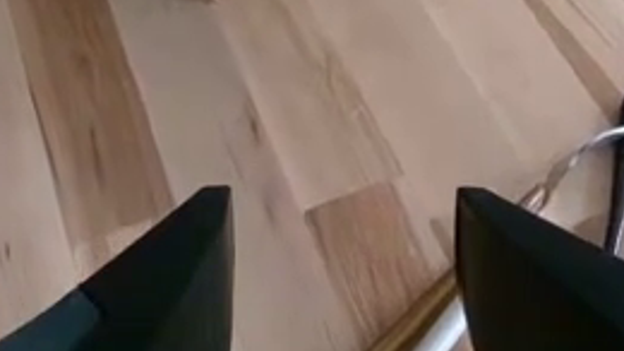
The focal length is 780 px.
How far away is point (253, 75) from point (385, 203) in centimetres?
8.0

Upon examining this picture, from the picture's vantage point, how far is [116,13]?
350mm

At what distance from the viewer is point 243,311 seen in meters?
0.292

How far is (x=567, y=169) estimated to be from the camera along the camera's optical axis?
319mm

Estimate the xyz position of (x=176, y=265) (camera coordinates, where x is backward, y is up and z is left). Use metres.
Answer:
(-0.080, -0.009, 0.014)

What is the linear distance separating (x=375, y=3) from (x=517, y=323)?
284mm

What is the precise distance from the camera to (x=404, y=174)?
0.318 metres

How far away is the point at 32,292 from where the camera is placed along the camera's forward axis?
0.960 ft

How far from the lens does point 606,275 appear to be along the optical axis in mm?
79

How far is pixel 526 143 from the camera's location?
1.065ft

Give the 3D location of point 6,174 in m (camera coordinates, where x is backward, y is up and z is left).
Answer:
(-0.314, 0.001, 0.125)

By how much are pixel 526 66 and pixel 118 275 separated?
0.293 meters

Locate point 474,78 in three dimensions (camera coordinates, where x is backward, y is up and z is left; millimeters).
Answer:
(-338, 43, -70)

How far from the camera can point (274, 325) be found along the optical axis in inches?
11.41

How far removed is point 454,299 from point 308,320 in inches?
2.11

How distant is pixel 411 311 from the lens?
0.293 m
